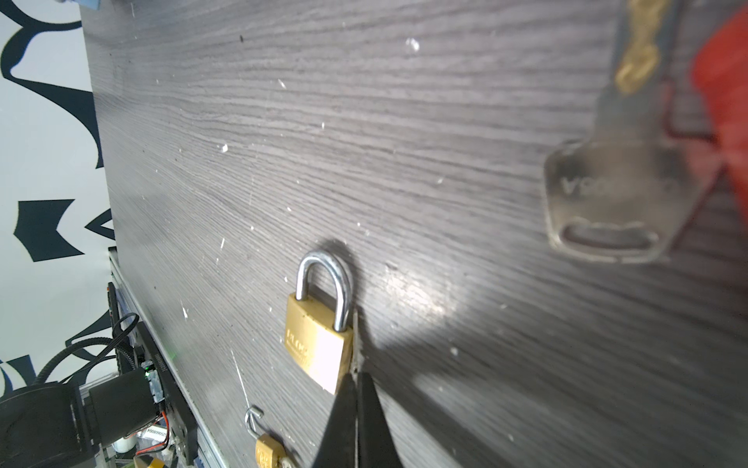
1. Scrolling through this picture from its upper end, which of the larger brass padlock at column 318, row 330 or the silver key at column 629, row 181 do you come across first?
the silver key
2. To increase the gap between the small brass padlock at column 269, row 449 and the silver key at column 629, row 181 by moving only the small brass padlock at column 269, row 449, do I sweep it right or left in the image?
left
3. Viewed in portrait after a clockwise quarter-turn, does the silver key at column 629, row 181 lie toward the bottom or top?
bottom
